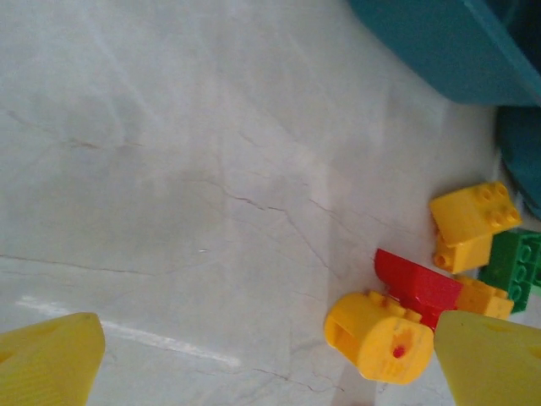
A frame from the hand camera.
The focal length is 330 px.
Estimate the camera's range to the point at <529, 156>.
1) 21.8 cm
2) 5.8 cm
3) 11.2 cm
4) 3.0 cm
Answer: 1
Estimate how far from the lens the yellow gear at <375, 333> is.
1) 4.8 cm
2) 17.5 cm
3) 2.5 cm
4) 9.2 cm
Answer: 2
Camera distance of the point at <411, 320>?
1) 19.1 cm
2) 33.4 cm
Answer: 1
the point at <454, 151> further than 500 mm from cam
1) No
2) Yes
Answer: 1
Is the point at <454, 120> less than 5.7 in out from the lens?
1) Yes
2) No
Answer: 2
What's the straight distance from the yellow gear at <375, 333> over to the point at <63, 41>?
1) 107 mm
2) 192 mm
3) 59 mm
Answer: 2
